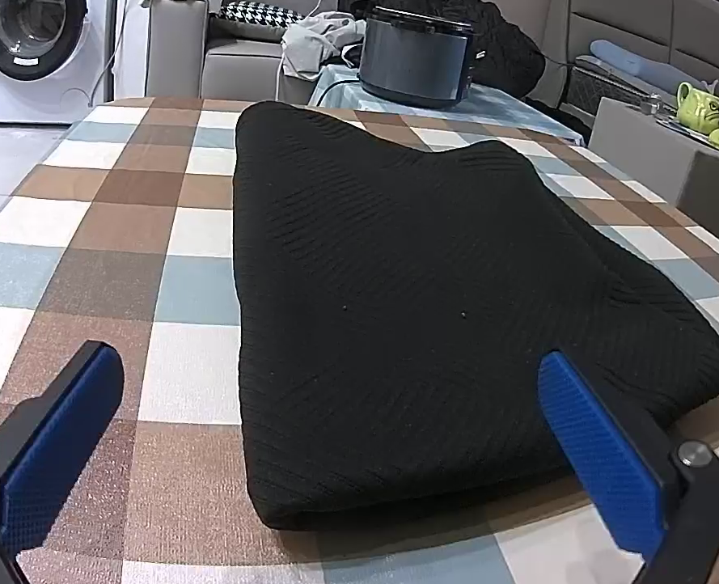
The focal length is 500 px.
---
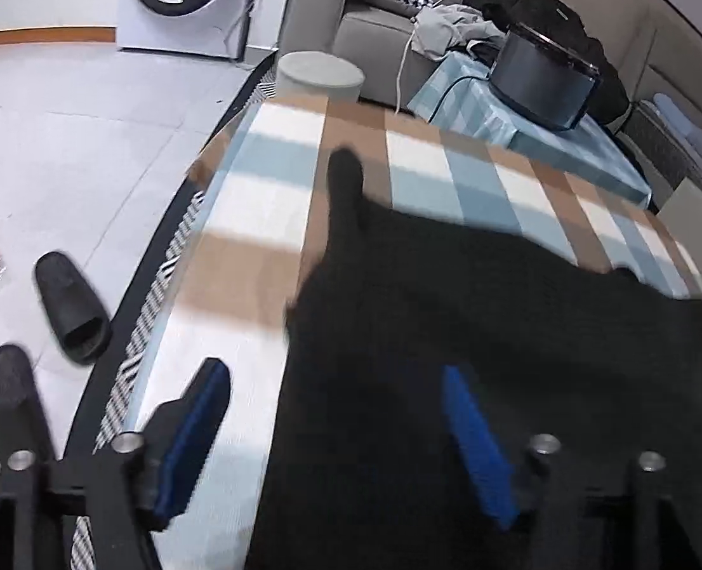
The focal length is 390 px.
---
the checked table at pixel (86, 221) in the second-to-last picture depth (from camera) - 31.6 cm
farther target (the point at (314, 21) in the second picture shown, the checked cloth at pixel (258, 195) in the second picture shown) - The point at (314, 21) in the second picture shown
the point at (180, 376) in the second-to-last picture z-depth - 22.5 cm
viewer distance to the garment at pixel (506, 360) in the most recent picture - 23.5 cm
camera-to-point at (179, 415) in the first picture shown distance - 20.8 cm
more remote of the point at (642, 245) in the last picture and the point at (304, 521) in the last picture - The point at (642, 245) in the last picture
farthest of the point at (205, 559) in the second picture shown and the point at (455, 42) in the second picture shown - The point at (455, 42) in the second picture shown
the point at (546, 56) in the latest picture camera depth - 72.1 cm
